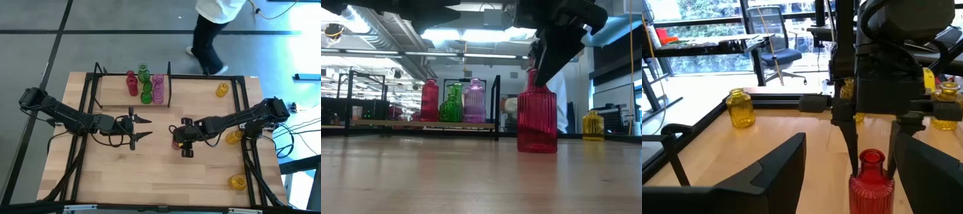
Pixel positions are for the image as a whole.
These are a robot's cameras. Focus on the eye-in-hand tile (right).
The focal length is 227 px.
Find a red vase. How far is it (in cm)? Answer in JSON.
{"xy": [872, 188], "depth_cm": 27.1}
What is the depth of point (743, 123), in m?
0.584
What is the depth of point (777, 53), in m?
2.727
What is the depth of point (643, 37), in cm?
186.3
